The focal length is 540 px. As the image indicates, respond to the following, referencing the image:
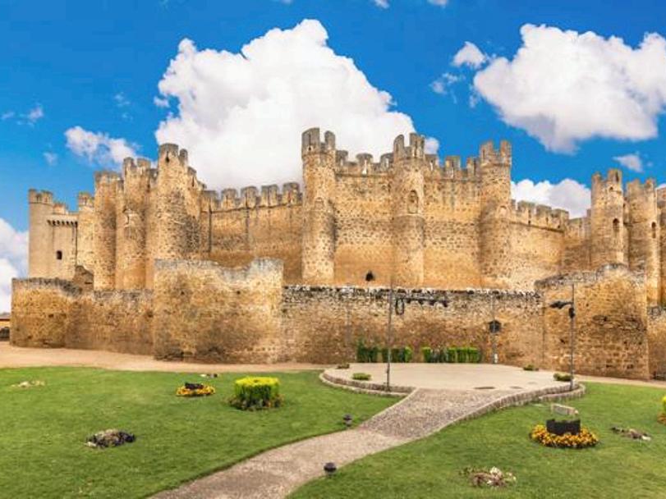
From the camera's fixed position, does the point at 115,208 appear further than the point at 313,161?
Yes

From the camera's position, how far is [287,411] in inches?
547

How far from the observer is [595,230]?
1526 inches

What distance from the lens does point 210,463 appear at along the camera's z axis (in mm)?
9855

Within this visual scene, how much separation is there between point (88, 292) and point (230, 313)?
12.7m

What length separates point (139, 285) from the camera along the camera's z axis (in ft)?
120

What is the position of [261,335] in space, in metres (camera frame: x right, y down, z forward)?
(-3.16, 3.81, 24.12)

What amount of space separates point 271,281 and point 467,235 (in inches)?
647

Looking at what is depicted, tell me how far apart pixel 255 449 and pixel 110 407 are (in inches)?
200

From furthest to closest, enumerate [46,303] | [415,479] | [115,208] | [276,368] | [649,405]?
[115,208] > [46,303] > [276,368] > [649,405] > [415,479]

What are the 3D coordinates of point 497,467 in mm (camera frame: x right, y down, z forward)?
(3036, 4028, 9893)

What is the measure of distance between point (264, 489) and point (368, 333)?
54.2ft

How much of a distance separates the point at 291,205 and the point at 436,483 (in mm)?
29738

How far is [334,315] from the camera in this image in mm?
25168

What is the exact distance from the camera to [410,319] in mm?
25421

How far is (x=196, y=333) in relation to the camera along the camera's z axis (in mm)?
24081

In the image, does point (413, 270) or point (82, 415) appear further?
point (413, 270)

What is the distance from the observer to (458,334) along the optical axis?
83.3ft

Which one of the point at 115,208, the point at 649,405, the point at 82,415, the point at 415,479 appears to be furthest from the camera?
the point at 115,208

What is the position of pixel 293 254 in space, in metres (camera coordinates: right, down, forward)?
(-2.67, 0.31, 36.93)

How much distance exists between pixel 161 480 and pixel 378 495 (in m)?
3.56

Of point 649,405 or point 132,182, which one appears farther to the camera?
point 132,182

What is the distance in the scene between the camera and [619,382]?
2166cm
